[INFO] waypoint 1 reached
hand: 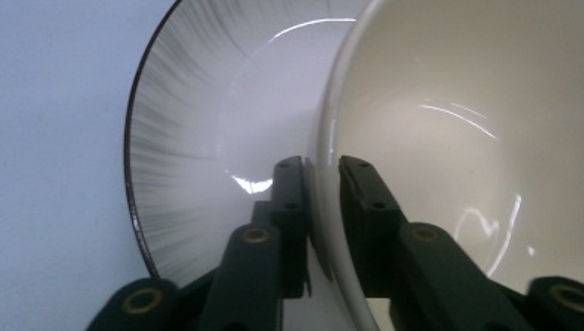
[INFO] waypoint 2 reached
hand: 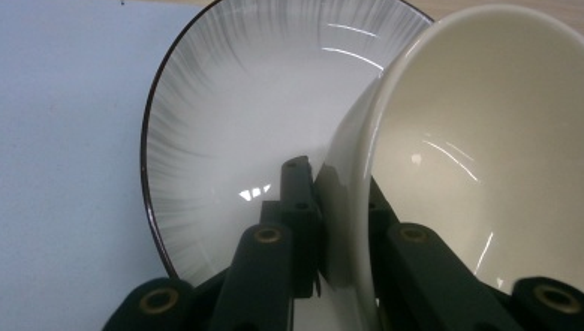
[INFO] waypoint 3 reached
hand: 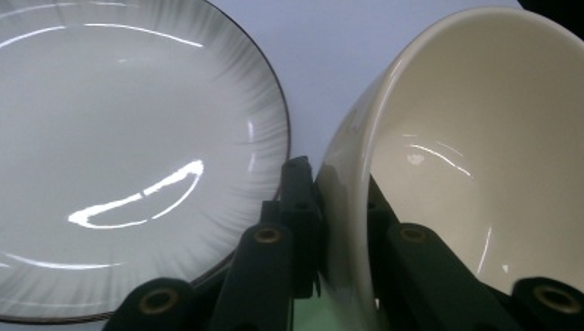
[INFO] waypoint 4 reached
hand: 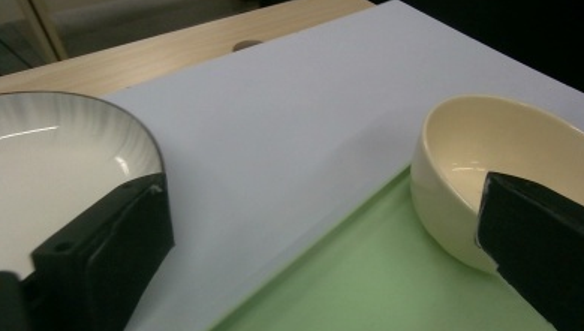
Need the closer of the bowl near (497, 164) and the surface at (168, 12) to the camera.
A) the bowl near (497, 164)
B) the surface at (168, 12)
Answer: A
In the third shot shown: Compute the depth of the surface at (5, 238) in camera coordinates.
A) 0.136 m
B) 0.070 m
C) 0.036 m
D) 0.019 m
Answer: A
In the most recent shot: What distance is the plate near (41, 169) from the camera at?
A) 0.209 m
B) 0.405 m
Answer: A
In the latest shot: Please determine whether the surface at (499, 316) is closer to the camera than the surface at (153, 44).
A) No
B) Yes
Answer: B
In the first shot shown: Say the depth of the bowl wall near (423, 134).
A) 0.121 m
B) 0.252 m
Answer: A
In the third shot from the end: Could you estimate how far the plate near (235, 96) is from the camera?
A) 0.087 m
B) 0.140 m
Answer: B
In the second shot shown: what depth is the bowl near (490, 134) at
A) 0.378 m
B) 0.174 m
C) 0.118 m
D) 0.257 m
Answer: C
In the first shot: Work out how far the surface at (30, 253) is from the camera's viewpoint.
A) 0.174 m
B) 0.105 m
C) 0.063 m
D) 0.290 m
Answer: B
